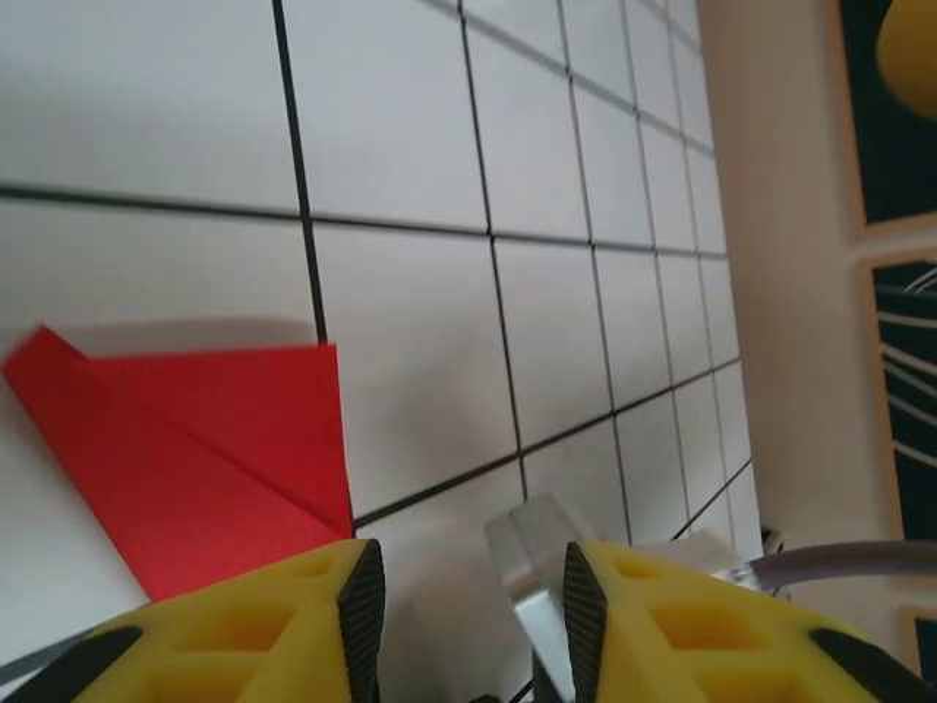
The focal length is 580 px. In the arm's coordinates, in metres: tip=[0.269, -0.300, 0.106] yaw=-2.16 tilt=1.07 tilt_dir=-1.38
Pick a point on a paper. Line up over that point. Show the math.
Paper: pixel (192, 456)
Spot straight below the gripper: (197, 530)
Offset right in the image: about -0.004 m
Offset up in the image: about 0.019 m
Image right, in the arm's axes = (cos(yaw), sin(yaw)) = (cos(-2.16), sin(-2.16)) = (-0.556, -0.831)
Image up, in the arm's axes = (-sin(yaw), cos(yaw)) = (0.831, -0.556)
Move = offset right * image right + offset up * image up = -0.004 * (-0.556, -0.831) + 0.019 * (0.831, -0.556) = (0.018, -0.007) m
New position = tip + move = (0.269, -0.300) + (0.018, -0.007) = (0.287, -0.307) m
Length of the move = sqrt(0.018^2 + (-0.007)^2) = 0.019 m
Already lined up (within 0.02 m)? 0.019 < 0.02, so yes
